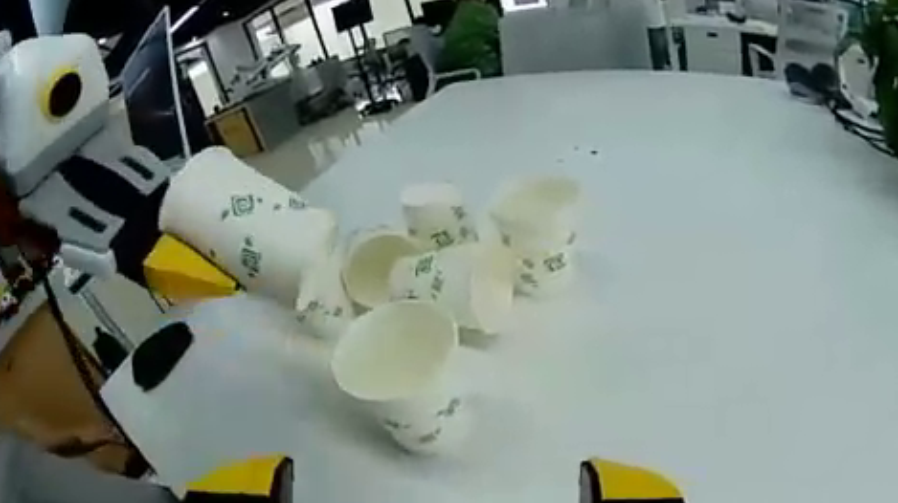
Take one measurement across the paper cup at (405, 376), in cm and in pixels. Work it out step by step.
True span: about 5.9 cm
Endpoints: (336, 381), (445, 374)
Apparent span = sqrt((445 - 336)^2 + (381 - 374)^2) = 109 px
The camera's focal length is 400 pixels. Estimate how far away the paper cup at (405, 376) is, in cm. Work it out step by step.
Distance = focal length * true span / apparent span = 400 * 5.9 / 109 = 21.7 cm
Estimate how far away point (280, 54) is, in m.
4.54
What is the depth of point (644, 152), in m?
0.50
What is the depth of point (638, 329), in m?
0.28
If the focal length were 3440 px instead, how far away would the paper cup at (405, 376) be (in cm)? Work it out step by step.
Distance = focal length * true span / apparent span = 3440 * 5.9 / 109 = 186.2 cm
